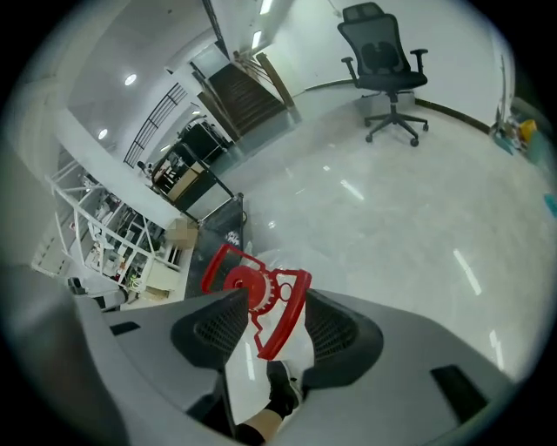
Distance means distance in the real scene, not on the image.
point-to-point distance pixel (305,152)–pixel (279,160): 0.3 metres
front-most of pixel (184,234), pixel (224,135): pixel (184,234)
pixel (360,254) observed depth: 0.6 metres
nearer the camera, pixel (309,125) or pixel (305,152): pixel (309,125)
range to pixel (279,160): 1.3 metres
depth of pixel (253,167): 1.3 metres
